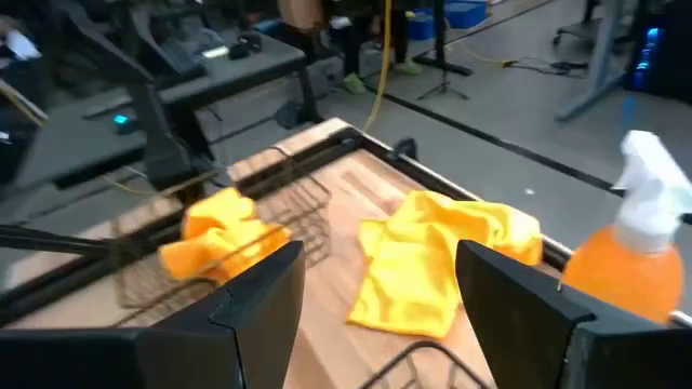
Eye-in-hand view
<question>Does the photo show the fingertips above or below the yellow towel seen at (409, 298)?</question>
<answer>above</answer>
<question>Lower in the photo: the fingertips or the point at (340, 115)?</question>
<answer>the fingertips</answer>
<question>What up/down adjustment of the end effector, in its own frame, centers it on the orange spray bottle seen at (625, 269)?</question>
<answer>down: 3.6 inches</answer>
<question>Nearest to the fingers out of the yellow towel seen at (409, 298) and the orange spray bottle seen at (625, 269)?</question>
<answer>orange spray bottle</answer>
